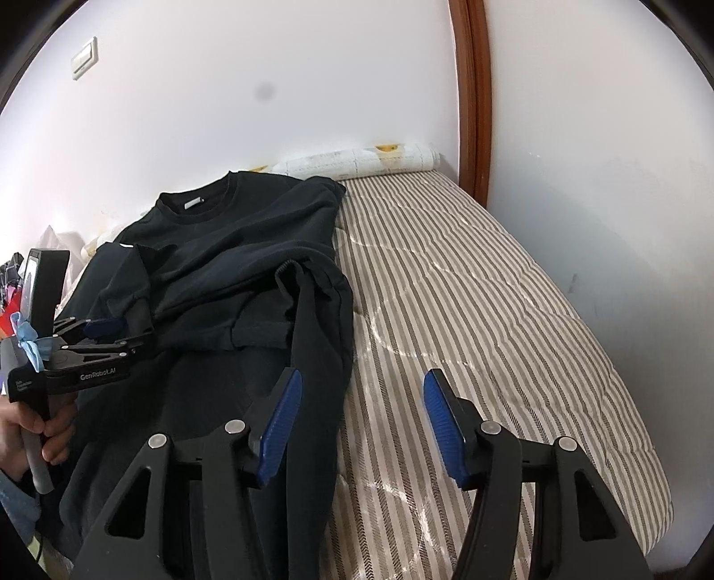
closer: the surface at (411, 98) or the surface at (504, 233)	the surface at (504, 233)
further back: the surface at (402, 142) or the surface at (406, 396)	the surface at (402, 142)
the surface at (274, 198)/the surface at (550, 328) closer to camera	the surface at (550, 328)
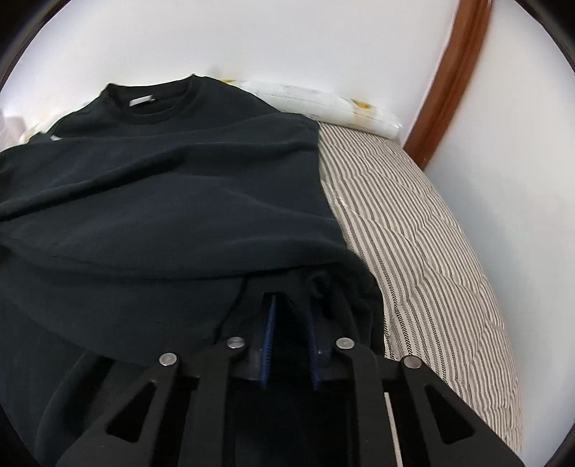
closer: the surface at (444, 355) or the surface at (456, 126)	the surface at (444, 355)
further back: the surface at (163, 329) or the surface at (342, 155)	the surface at (342, 155)
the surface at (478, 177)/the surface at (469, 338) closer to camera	the surface at (469, 338)
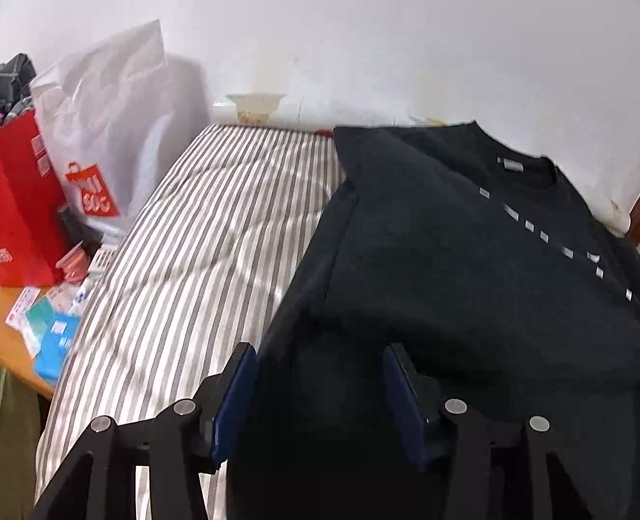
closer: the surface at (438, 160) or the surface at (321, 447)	the surface at (321, 447)
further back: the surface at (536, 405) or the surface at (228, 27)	the surface at (228, 27)
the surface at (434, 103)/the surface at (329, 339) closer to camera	the surface at (329, 339)
